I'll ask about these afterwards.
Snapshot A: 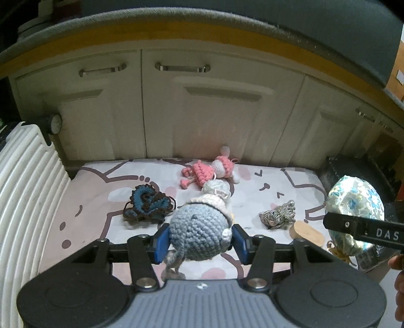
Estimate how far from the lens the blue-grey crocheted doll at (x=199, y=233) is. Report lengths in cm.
12cm
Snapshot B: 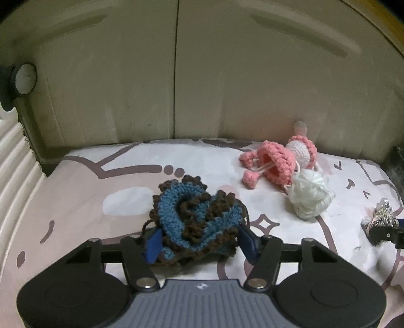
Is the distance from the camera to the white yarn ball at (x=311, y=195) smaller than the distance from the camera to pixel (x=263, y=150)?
Yes
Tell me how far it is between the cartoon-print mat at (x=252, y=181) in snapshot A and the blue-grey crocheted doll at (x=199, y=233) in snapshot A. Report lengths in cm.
38cm
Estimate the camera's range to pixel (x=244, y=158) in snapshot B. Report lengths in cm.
25cm
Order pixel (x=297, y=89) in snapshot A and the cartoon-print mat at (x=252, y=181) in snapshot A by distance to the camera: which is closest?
Pixel (x=297, y=89) in snapshot A
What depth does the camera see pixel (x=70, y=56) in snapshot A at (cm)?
24cm
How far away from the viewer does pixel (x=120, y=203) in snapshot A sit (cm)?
39cm
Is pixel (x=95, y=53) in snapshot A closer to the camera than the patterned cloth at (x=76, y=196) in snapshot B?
No
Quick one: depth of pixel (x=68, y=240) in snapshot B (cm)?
16cm
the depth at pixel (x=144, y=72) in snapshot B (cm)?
21cm
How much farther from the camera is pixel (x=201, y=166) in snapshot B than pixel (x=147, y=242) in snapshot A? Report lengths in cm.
14cm
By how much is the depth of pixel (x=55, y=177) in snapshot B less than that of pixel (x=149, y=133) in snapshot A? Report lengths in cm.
21cm
